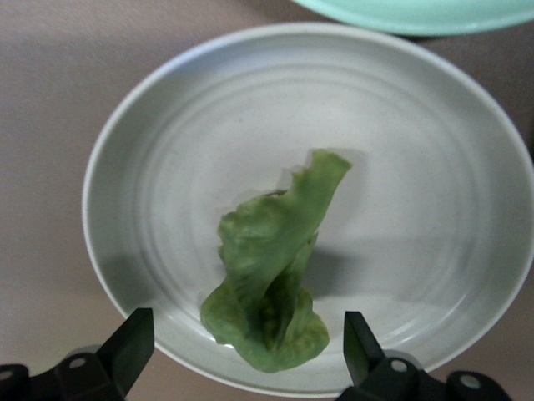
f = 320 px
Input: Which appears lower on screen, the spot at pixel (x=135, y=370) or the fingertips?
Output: The spot at pixel (x=135, y=370) is lower in the camera image.
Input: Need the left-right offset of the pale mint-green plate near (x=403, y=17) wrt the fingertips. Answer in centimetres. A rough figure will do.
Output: Roughly 5 centimetres to the right for the pale mint-green plate near (x=403, y=17).
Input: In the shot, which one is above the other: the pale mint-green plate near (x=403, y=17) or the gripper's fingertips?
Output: In the shot, the pale mint-green plate near (x=403, y=17) is above the gripper's fingertips.
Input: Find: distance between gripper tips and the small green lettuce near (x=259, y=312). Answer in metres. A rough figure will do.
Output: The gap is 0.02 metres.
